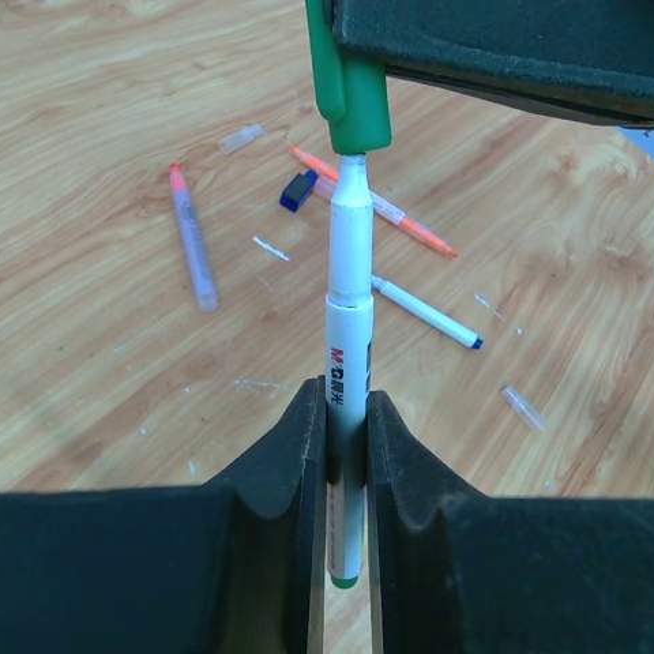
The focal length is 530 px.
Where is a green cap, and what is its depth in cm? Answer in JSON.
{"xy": [348, 81], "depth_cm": 8.6}
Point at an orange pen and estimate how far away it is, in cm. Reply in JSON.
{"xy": [323, 170], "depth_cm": 36.3}
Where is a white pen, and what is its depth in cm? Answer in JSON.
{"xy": [348, 300], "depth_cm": 10.5}
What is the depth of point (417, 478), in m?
0.084
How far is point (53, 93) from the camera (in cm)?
33.6
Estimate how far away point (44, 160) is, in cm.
31.1
